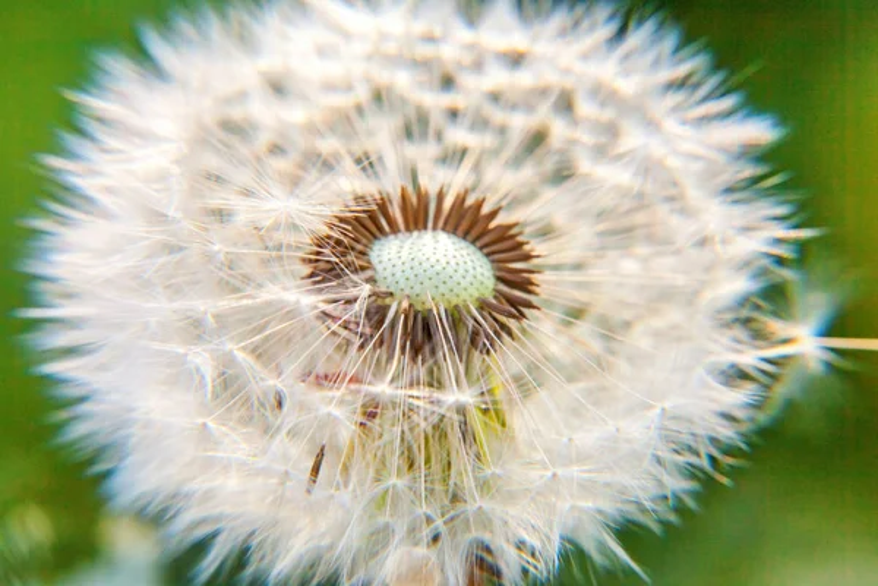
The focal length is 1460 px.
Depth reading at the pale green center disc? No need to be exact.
9 cm

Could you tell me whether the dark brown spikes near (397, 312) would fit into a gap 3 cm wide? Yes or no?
Yes

